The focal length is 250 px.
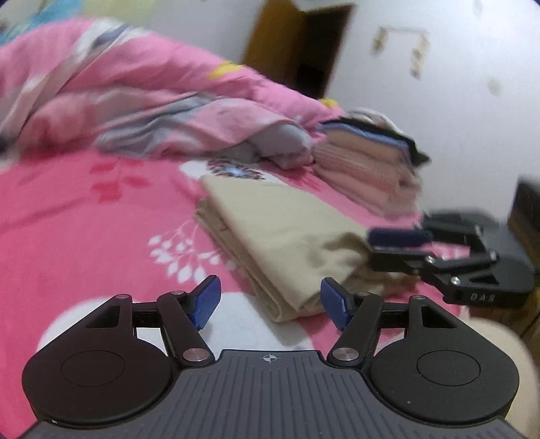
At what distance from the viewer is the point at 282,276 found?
17.9 cm

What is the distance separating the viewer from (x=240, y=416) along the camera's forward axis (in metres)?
0.04

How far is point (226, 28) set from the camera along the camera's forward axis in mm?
2061

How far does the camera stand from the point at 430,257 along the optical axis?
0.16 meters

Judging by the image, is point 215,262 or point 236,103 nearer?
point 215,262

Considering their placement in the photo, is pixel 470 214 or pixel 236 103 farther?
pixel 236 103

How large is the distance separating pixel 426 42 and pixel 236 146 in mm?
1778

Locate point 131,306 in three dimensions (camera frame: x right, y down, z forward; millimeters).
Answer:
(-56, 34, 87)

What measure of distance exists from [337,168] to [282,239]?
0.57 m

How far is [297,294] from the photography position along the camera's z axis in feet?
0.55

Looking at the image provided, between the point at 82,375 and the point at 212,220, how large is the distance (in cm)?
25.1

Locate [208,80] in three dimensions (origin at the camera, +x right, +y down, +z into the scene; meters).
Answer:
(-0.153, -0.344, 0.533)

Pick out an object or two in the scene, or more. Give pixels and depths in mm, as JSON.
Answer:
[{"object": "rumpled pink quilt", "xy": [135, 84], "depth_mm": 412}, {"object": "folded beige garment", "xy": [270, 233], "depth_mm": 225}, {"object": "pink flowered bedsheet", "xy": [84, 230], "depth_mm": 209}]

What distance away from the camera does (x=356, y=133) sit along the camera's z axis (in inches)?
24.93

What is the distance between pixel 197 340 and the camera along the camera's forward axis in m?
0.07

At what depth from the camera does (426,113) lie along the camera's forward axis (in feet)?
4.50

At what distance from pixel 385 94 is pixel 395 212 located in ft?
4.77

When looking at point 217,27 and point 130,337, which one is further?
point 217,27
